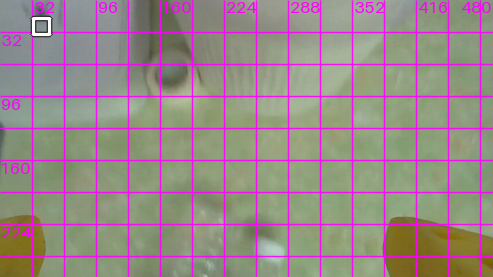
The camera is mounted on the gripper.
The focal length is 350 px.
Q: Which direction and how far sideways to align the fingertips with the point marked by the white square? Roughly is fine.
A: About 8 inches left, I think.
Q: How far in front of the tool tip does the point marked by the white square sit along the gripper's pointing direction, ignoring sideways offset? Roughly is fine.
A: Around 14 inches to go.
